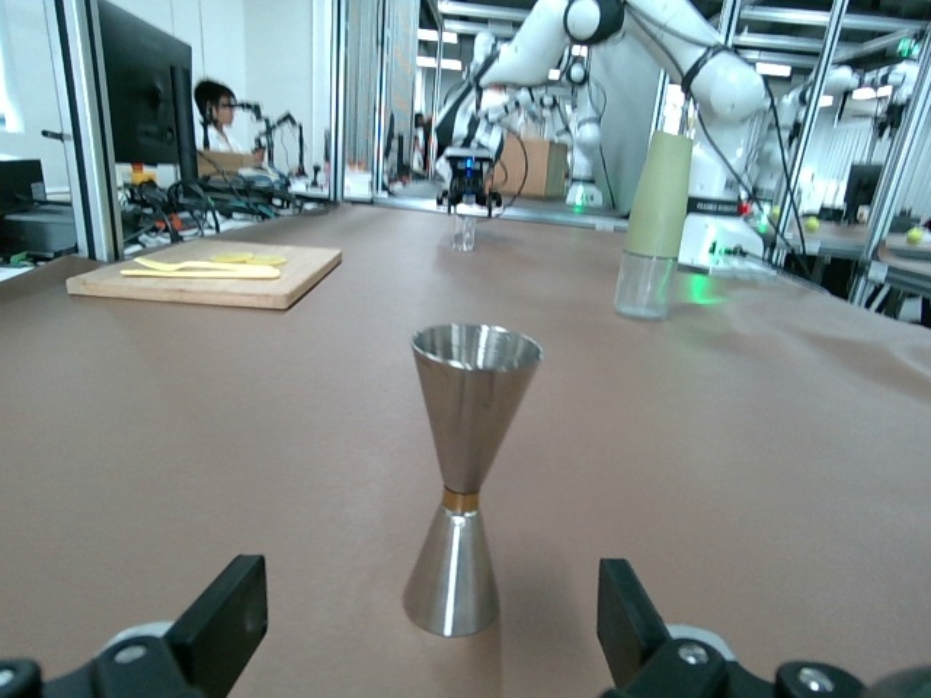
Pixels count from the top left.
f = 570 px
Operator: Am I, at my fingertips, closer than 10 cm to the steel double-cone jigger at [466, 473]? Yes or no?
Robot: yes
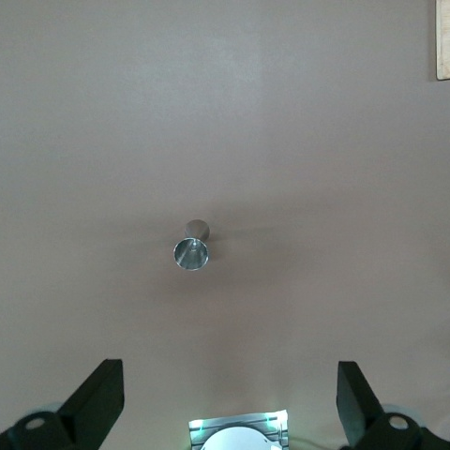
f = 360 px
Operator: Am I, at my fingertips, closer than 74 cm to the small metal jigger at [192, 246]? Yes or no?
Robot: yes
